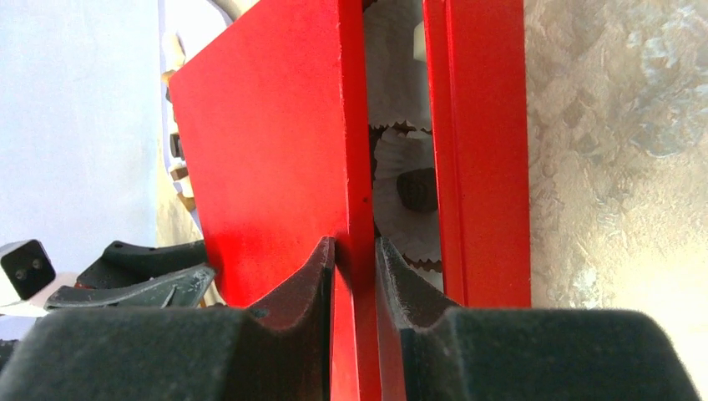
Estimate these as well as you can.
- Assuming the camera doesn't move, which way should the box at (x=484, y=150) be pushed sideways so it sits in the horizontal centre of the image?
- Left.
- With the lid at (x=268, y=150) as the goal, is the required motion of the box at (x=484, y=150) to the left or to the right in the image?
- Left.
- To reach the lid at (x=268, y=150), does the dark chocolate at (x=418, y=190) need to go left or right, judging by the image?
- Left.
- Is the gripper's fingertip position past the dark chocolate at (x=418, y=190) after moving 0.9 in forward?
- No.
